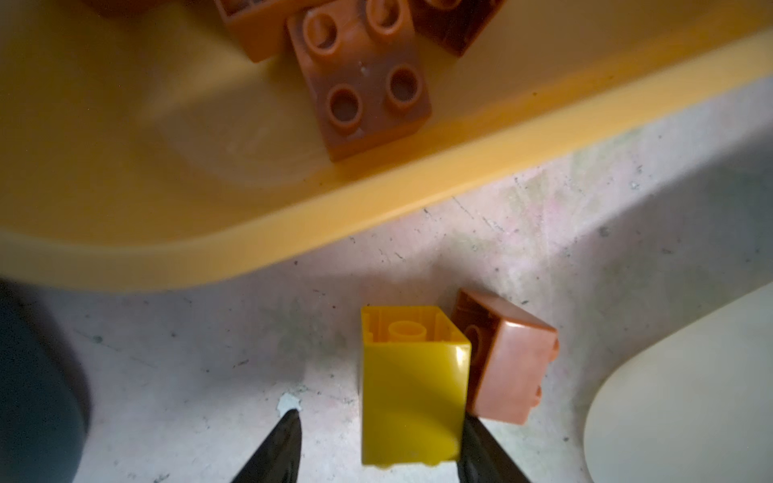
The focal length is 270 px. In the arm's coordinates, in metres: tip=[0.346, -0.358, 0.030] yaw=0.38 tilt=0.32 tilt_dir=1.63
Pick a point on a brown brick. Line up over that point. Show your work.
Brown brick: at (509, 360)
Spot straight below the gripper: (375, 416)
Gap right in the image ≈ 0.040 m
Gap up in the image ≈ 0.024 m
Image right, in the arm's axes = (cos(yaw), sin(yaw)) = (cos(0.38), sin(0.38)) = (0.929, 0.371)
Image up, in the arm's axes = (-sin(yaw), cos(yaw)) = (-0.371, 0.929)
Move = gap right × image right + gap up × image up = 0.040 × (0.929, 0.371) + 0.024 × (-0.371, 0.929) = (0.028, 0.037) m
New position = tip + move = (0.346, -0.358) + (0.028, 0.037) = (0.374, -0.321) m
Distance to move = √(0.028² + 0.037²) = 0.046 m
Lined up already (within 0.02 m)? 0.046 ≥ 0.02, so no
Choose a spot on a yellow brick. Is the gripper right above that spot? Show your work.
Yellow brick: at (411, 389)
Spot straight below the gripper: (375, 416)
Gap right in the image ≈ 0.009 m
Gap up in the image ≈ 0.018 m
Image right, in the arm's axes = (cos(yaw), sin(yaw)) = (cos(0.38), sin(0.38)) = (0.929, 0.371)
Image up, in the arm's axes = (-sin(yaw), cos(yaw)) = (-0.371, 0.929)
Move = gap right × image right + gap up × image up = 0.009 × (0.929, 0.371) + 0.018 × (-0.371, 0.929) = (0.002, 0.020) m
New position = tip + move = (0.346, -0.358) + (0.002, 0.020) = (0.348, -0.338) m
Distance to move = √(0.002² + 0.020²) = 0.02010 m
Lined up (within 0.02 m)? 0.02010 ≥ 0.02, so no
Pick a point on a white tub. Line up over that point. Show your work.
White tub: at (690, 396)
Spot straight below the gripper: (375, 416)
Gap right in the image ≈ 0.111 m
Gap up in the image ≈ 0.005 m
Image right, in the arm's axes = (cos(yaw), sin(yaw)) = (cos(0.38), sin(0.38)) = (0.929, 0.371)
Image up, in the arm's axes = (-sin(yaw), cos(yaw)) = (-0.371, 0.929)
Move = gap right × image right + gap up × image up = 0.111 × (0.929, 0.371) + 0.005 × (-0.371, 0.929) = (0.101, 0.046) m
New position = tip + move = (0.346, -0.358) + (0.101, 0.046) = (0.447, -0.312) m
Distance to move = √(0.101² + 0.046²) = 0.111 m
Lined up already (within 0.02 m)? 0.111 ≥ 0.02, so no
